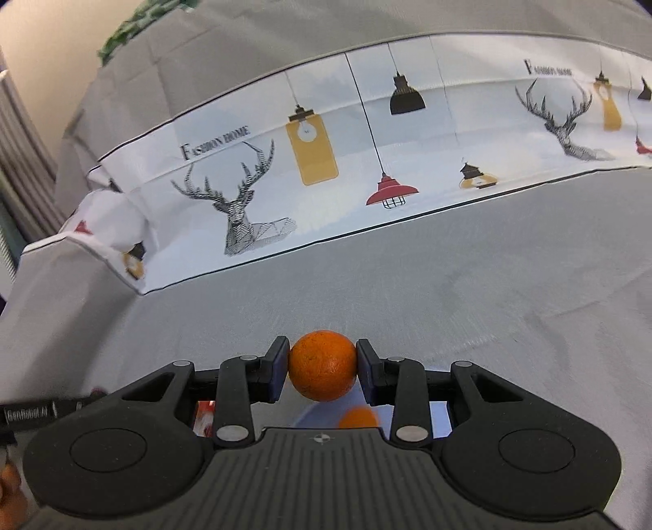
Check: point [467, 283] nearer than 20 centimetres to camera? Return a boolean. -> False
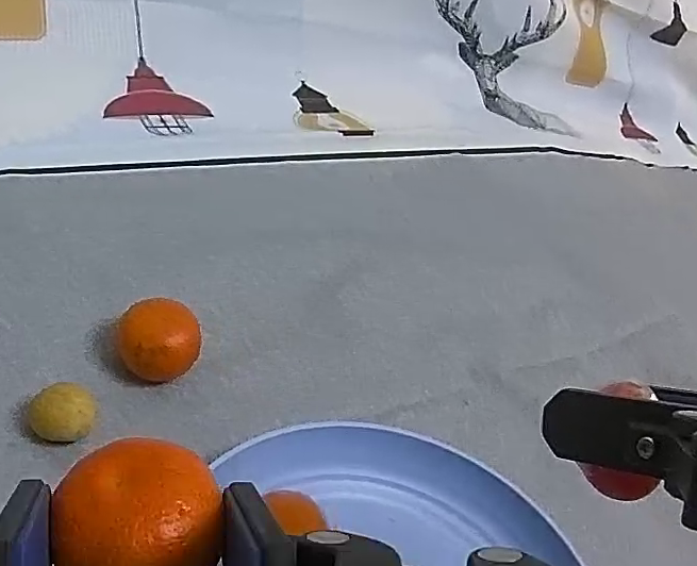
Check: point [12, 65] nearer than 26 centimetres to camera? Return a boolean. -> False
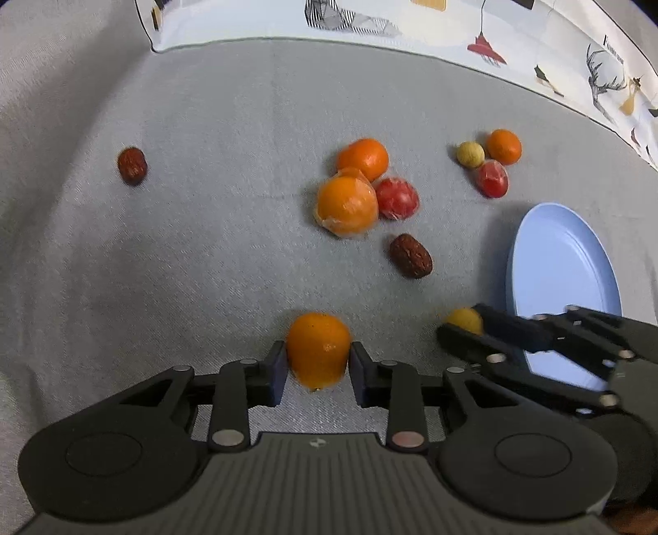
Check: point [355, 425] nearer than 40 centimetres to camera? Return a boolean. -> True
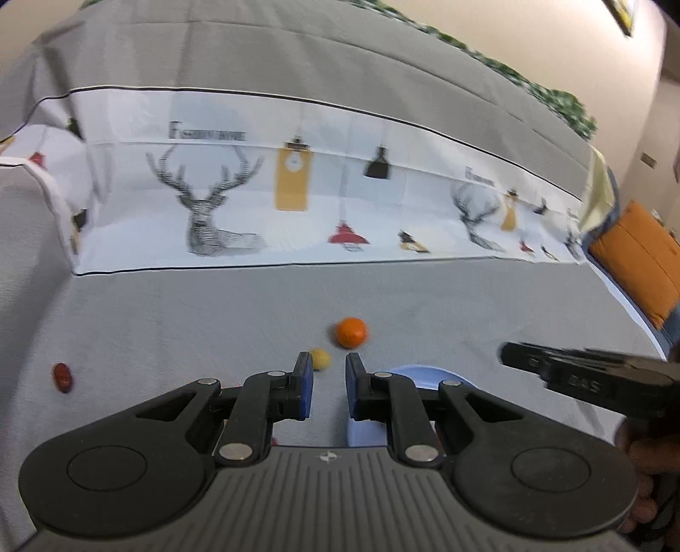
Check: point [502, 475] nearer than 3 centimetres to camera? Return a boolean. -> False
